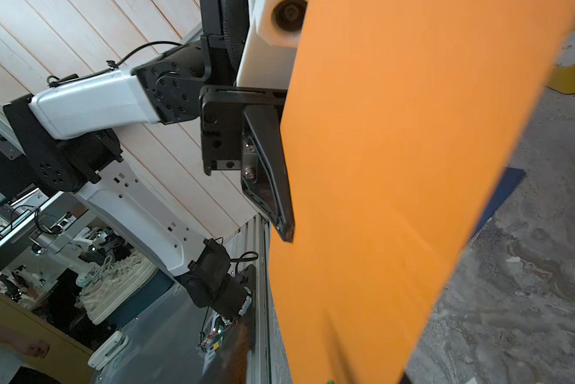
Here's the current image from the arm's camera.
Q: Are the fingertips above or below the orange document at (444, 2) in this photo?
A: Below
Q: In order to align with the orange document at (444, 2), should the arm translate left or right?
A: Right
